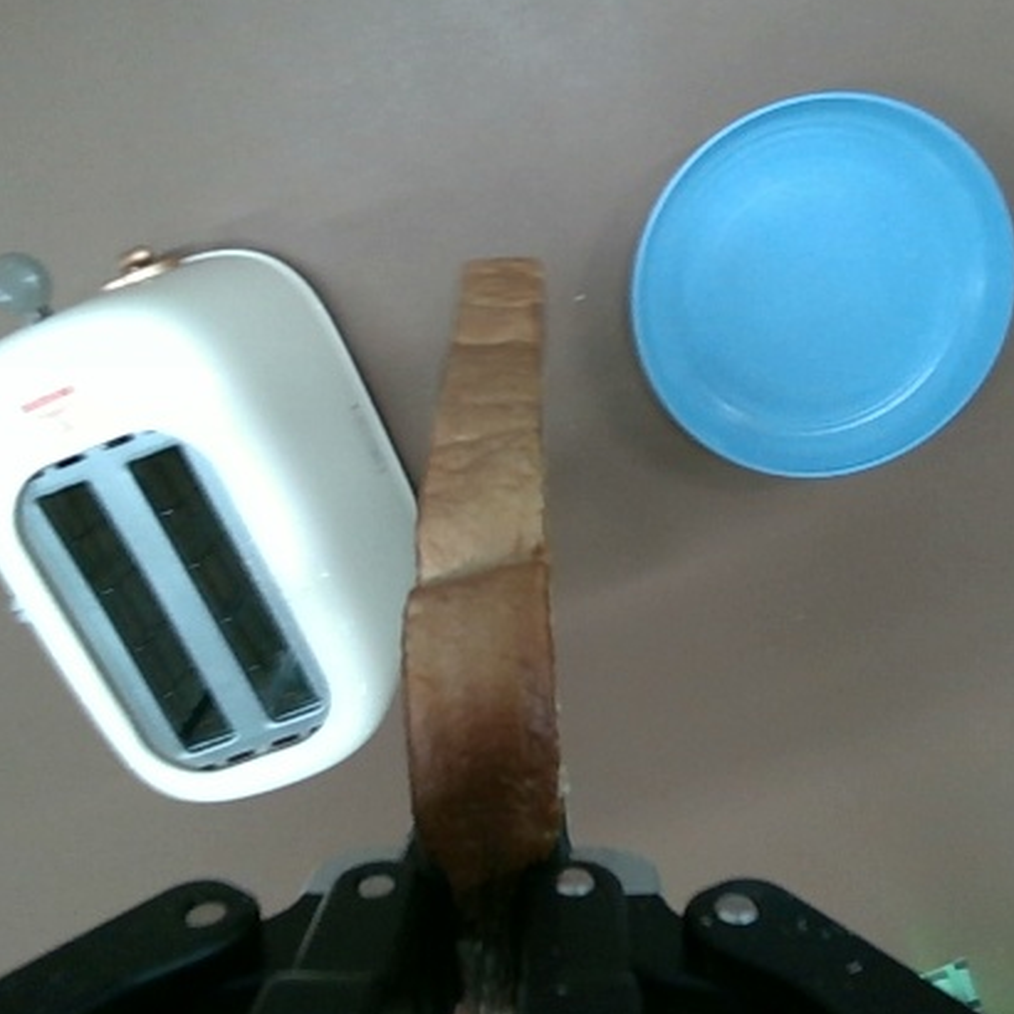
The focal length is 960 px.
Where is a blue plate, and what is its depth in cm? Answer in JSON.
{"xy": [827, 273], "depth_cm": 50.8}
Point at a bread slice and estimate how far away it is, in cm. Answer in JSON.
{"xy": [481, 644], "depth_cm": 12.6}
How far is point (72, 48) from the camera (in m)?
0.48
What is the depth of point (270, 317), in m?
0.44
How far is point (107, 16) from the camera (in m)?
0.47
